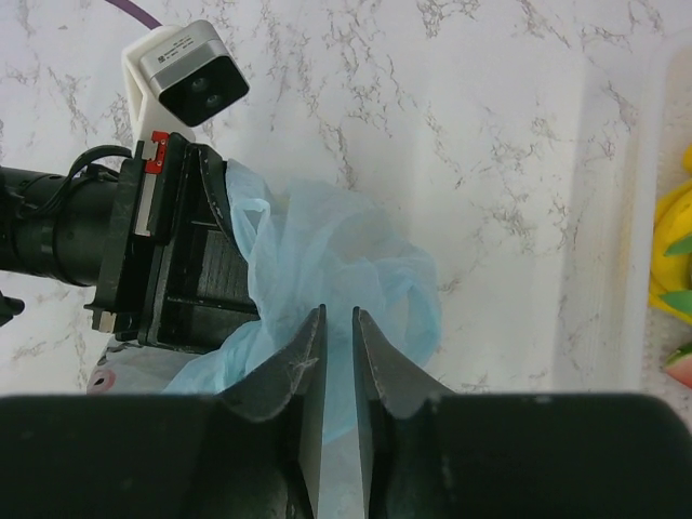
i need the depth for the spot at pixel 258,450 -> About 4.8 cm
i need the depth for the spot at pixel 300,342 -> About 11.0 cm
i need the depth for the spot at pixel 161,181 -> About 19.1 cm
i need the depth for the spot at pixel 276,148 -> About 44.9 cm
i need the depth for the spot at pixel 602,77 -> About 42.2 cm
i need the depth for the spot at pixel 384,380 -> About 8.5 cm
